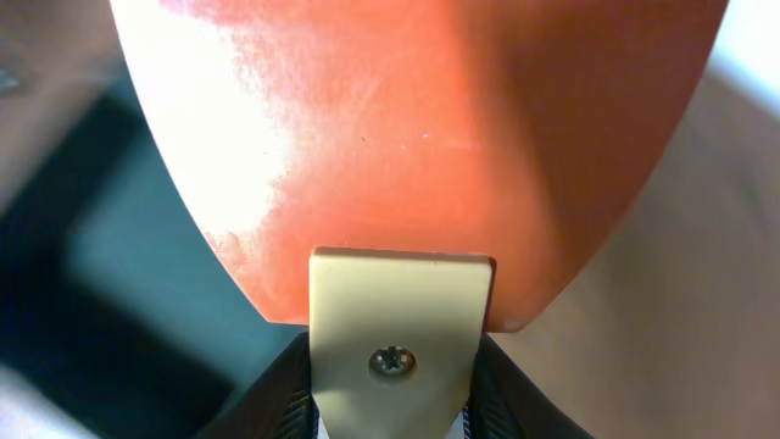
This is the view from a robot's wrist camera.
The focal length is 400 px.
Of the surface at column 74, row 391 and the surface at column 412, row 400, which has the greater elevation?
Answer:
the surface at column 412, row 400
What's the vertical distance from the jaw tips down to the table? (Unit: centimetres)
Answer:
about 23.1 cm
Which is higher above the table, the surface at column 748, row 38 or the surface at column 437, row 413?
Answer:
the surface at column 437, row 413
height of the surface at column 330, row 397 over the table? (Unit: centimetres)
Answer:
about 24.4 cm
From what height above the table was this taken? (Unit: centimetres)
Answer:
about 32.9 cm
